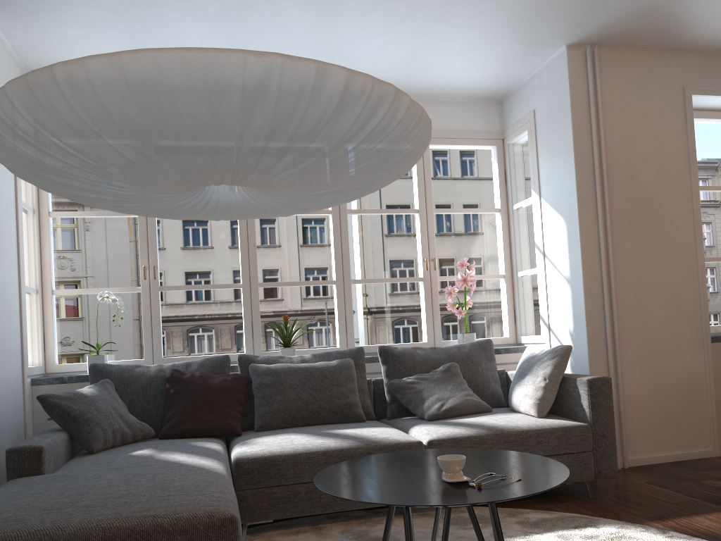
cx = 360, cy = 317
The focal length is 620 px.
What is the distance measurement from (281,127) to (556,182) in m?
3.11

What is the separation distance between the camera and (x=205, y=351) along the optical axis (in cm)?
5877

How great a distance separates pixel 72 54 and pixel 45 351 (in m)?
1.90

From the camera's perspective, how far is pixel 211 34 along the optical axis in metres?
3.70

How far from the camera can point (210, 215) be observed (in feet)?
7.91

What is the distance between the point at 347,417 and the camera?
370 centimetres

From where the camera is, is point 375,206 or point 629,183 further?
point 375,206

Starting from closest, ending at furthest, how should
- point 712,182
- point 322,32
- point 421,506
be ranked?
point 421,506 < point 322,32 < point 712,182

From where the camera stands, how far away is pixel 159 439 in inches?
136

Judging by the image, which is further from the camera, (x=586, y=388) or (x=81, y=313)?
(x=81, y=313)

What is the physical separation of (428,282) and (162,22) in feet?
8.26

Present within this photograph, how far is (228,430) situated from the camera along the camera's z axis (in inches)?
138

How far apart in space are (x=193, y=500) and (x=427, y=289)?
3.04 metres

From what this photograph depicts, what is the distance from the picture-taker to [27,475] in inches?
106

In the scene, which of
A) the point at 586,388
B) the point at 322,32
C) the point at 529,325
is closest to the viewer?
the point at 586,388

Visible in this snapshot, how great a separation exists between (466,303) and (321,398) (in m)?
1.55

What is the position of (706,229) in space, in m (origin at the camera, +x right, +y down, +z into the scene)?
(29.22, -7.37, 52.57)

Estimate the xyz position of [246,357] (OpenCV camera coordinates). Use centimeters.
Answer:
(-71, 25, 391)

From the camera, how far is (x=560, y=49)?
164 inches

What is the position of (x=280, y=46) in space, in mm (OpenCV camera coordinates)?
(-501, -1693, 3900)

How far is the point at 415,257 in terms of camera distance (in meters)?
54.8

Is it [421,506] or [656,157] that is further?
[656,157]

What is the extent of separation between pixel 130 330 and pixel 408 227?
27.3 m
